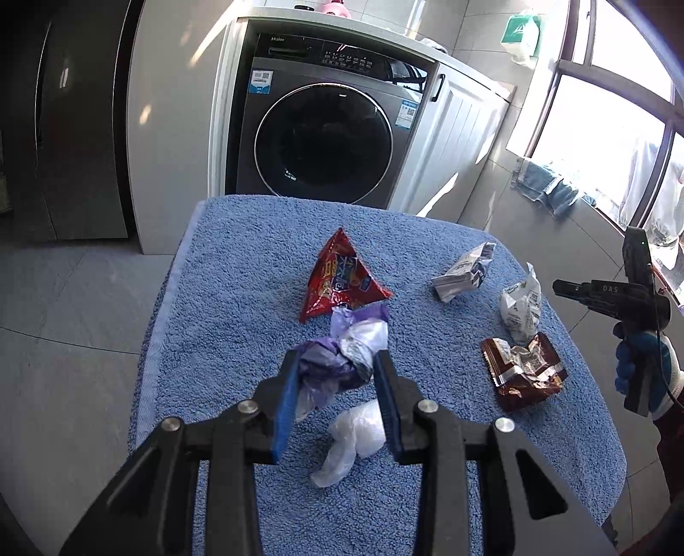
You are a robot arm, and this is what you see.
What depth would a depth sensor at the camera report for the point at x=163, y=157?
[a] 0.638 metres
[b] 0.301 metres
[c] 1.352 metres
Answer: [a]
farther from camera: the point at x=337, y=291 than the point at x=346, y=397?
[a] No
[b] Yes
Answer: [b]
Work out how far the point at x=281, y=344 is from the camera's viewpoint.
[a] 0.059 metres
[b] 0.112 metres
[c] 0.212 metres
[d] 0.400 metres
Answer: [c]
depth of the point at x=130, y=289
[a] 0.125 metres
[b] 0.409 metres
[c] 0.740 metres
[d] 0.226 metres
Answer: [c]
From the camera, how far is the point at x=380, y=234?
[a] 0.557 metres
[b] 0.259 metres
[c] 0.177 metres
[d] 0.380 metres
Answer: [d]
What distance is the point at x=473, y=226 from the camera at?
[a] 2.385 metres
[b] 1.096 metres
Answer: [b]
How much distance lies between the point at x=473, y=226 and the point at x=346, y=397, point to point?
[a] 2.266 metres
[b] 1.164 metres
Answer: [b]
